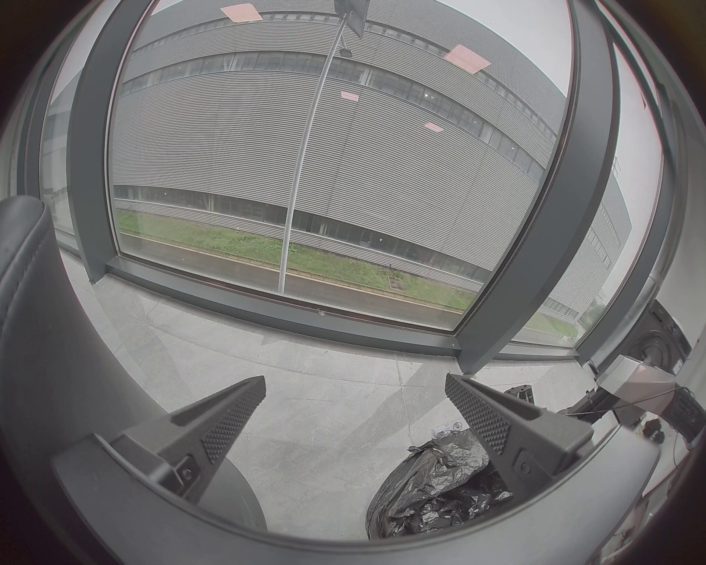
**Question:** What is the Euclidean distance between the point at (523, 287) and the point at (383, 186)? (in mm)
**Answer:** about 473 mm

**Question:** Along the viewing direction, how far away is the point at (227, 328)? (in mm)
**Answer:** about 464 mm

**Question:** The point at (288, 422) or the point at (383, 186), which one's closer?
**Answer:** the point at (288, 422)

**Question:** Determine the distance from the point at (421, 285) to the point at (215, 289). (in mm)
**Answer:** about 627 mm

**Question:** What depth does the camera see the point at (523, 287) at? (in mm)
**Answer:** about 435 mm

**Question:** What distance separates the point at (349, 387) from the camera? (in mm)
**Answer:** about 449 mm

